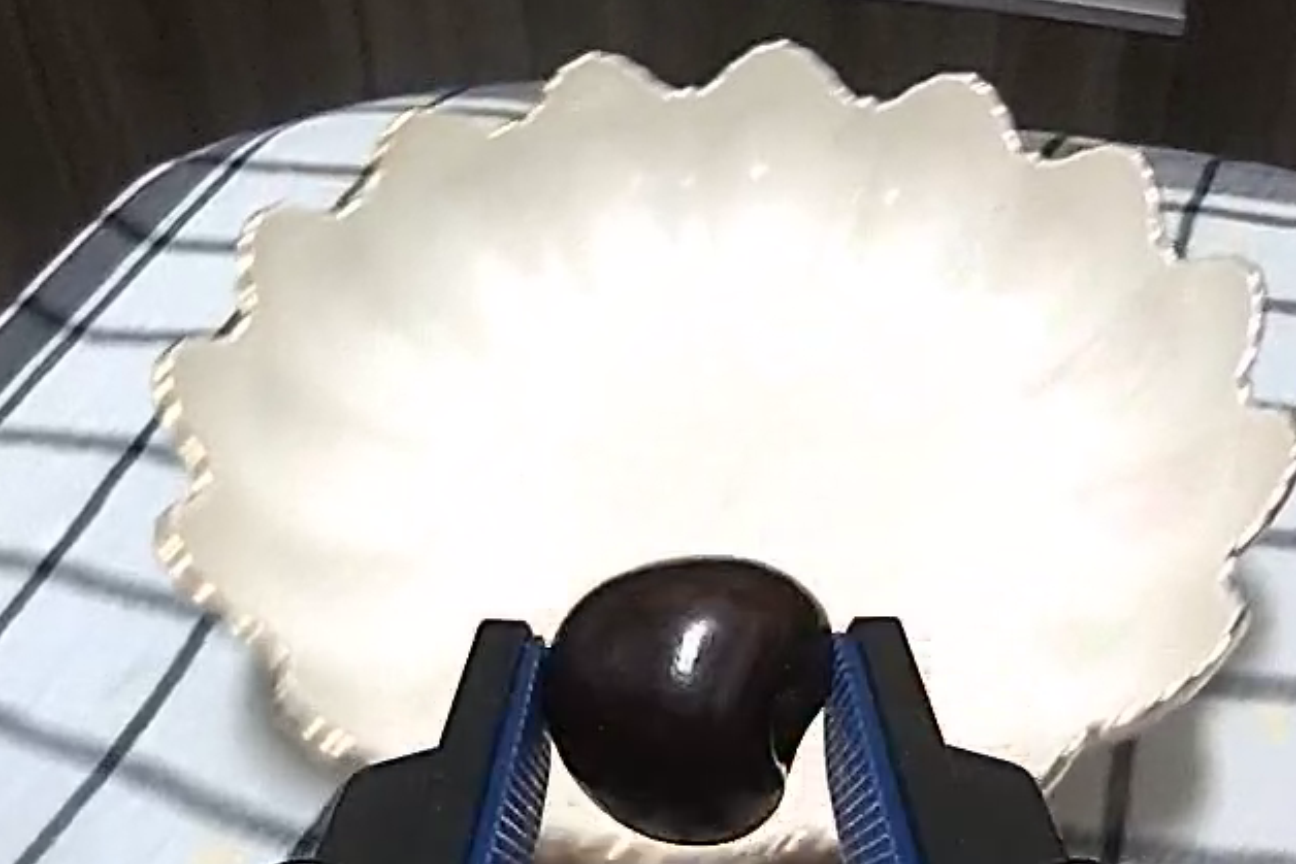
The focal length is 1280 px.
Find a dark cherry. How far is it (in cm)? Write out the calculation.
Location: (684, 683)
Edge pixels: (557, 634), (799, 742)
Span in the image = sqrt((799 - 557)^2 + (742 - 634)^2) = 265 px
True span: about 2.3 cm
Depth = focal length * true span / span in the image = 1280 * 2.3 / 265 = 11.1 cm
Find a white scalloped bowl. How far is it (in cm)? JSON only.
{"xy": [900, 357], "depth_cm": 38.4}
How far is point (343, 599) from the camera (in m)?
0.303
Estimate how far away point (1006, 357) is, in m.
0.368
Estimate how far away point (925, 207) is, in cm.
39.4
